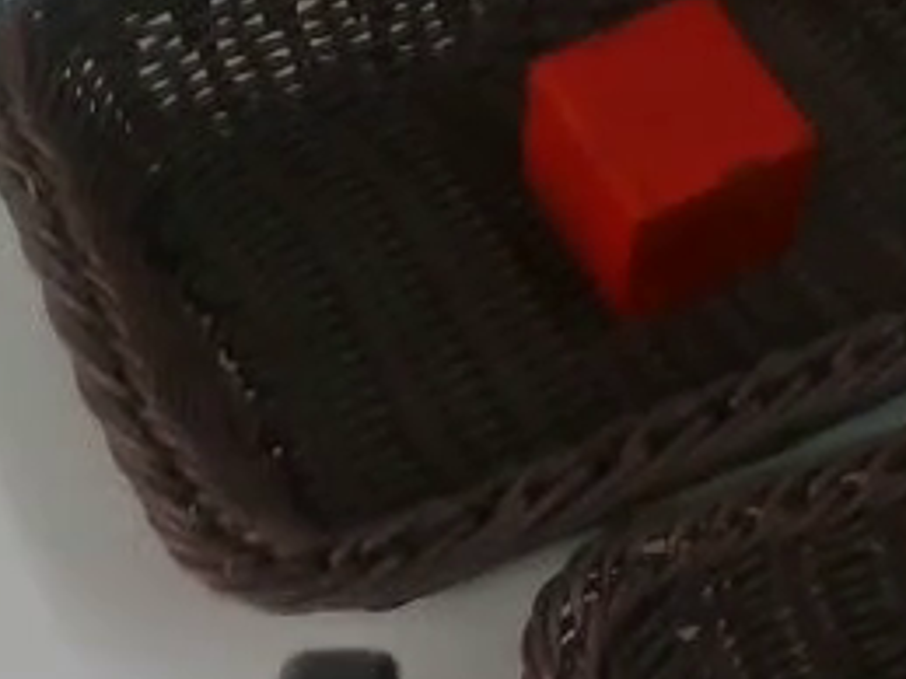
What's the red cube at [666, 148]'s width, in cm?
Answer: 6.3
How far from the camera would you say the red cube at [666, 148] is, in cm?
Answer: 48.6
